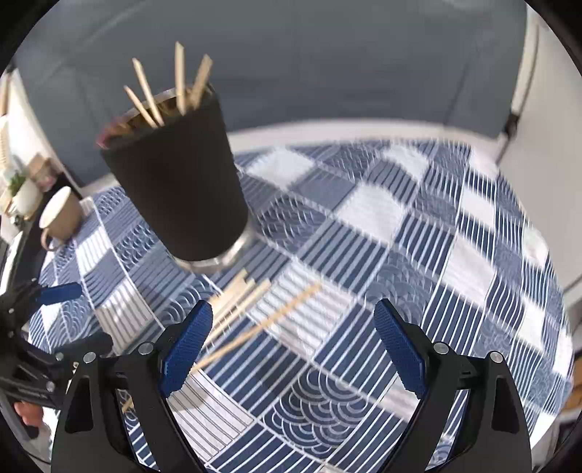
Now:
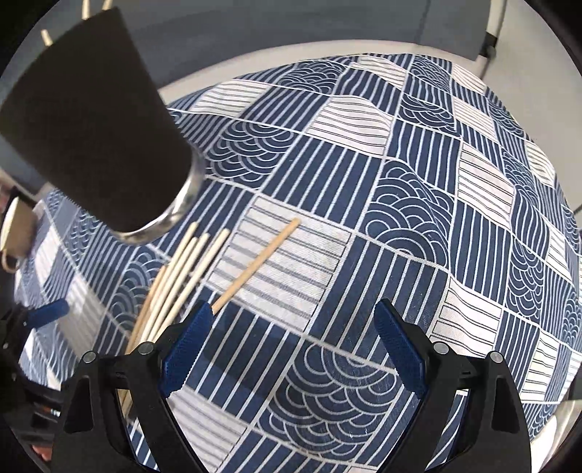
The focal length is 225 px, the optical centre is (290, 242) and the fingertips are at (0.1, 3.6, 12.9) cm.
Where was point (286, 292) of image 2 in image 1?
[302, 331]
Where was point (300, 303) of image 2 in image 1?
[311, 339]
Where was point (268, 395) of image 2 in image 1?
[276, 398]
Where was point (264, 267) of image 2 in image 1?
[291, 312]
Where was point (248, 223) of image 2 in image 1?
[285, 279]
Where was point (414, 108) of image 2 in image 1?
[424, 202]
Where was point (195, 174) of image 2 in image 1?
[248, 230]
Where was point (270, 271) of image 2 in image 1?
[294, 315]
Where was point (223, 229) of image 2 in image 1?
[266, 279]
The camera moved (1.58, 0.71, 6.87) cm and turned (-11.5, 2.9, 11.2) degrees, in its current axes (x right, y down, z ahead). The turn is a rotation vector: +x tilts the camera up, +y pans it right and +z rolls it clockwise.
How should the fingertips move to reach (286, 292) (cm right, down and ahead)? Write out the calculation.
Same point in image 1: (302, 331)
Lens distortion: too large to triangulate
Estimated depth ~ 13.6 cm
Right of the camera = (x - centre x) * depth / focal length = (286 - 290) * 13.6 / 225 = -0.2 cm
Down from the camera = (y - centre y) * depth / focal length = (292 - 242) * 13.6 / 225 = 3.0 cm
From the fingertips = (right, down, depth) - fingertips = (-0.2, 3.0, 13.6) - (0.1, 3.6, 12.9) = (-0.3, -0.6, 0.7) cm
Would the fingertips close on that exact spot? maybe
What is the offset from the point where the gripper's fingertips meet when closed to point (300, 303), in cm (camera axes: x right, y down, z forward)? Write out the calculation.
Same point in image 1: (311, 339)
Lens distortion: too large to triangulate
Estimated depth ~ 13.3 cm
Right of the camera = (x - centre x) * depth / focal length = (300 - 290) * 13.3 / 225 = 0.6 cm
Down from the camera = (y - centre y) * depth / focal length = (303 - 242) * 13.3 / 225 = 3.6 cm
From the fingertips = (right, down, depth) - fingertips = (0.6, 3.6, 13.3) - (0.1, 3.6, 12.9) = (0.5, 0.0, 0.4) cm
Would the fingertips close on that exact spot? yes
